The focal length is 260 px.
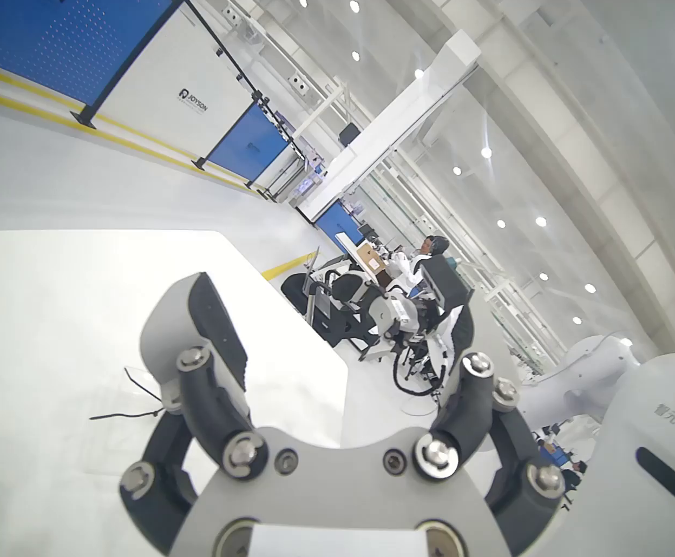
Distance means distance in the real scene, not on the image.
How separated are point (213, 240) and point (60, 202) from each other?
1098 millimetres

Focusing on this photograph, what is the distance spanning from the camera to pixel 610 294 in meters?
4.84

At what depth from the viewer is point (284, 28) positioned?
4821mm

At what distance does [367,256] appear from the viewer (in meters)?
2.70

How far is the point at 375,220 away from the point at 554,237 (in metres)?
3.71

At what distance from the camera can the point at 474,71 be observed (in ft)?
14.39

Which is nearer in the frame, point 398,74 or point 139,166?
point 139,166

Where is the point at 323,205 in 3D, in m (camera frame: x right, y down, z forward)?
(-0.291, -1.544, 5.479)

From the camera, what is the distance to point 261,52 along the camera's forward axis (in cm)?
467.8

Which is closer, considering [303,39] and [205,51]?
[205,51]

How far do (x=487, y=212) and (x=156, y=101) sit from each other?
5.89 metres

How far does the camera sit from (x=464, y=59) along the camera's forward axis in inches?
155.35

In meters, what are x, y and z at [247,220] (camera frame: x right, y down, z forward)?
(-1.093, -0.708, 3.134)

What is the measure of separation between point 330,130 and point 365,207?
182.9 cm

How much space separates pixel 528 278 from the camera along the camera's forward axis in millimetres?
5595

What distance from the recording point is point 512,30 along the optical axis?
3593 millimetres

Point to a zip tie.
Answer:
(126, 415)

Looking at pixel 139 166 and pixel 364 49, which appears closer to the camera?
pixel 139 166
